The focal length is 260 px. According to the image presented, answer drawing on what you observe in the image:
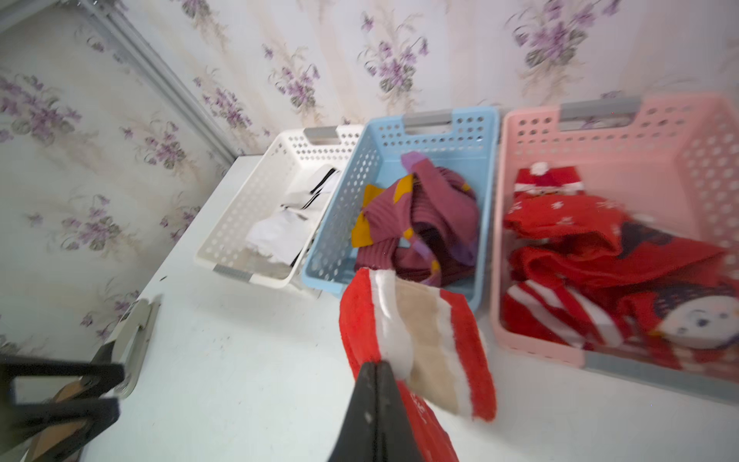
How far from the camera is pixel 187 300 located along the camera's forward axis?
489mm

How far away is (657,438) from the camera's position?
216mm

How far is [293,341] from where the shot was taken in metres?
0.37

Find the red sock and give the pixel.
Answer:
(417,339)

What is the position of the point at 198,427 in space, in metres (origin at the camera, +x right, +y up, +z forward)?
(-0.236, -0.251, 0.350)

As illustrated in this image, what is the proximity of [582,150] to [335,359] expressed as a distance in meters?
0.43

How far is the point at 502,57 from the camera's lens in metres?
0.39

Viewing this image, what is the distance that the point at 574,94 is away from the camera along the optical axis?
39.9 cm

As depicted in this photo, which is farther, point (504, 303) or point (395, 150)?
point (395, 150)

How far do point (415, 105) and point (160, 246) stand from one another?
670mm

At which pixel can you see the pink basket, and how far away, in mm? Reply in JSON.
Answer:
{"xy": [499, 239], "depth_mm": 263}

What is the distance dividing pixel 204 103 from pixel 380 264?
0.62 m

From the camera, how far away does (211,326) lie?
43.5 cm

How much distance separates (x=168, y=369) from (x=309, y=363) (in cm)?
25.8

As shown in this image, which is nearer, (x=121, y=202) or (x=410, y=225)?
(x=410, y=225)

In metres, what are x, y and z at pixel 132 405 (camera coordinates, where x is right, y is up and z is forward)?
(-0.372, -0.256, 0.402)

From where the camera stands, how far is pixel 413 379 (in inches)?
3.77

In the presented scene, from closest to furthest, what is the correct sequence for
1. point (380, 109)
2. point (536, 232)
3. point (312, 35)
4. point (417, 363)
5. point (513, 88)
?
point (417, 363) < point (536, 232) < point (513, 88) < point (312, 35) < point (380, 109)

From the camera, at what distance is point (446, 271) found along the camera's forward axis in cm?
33.3
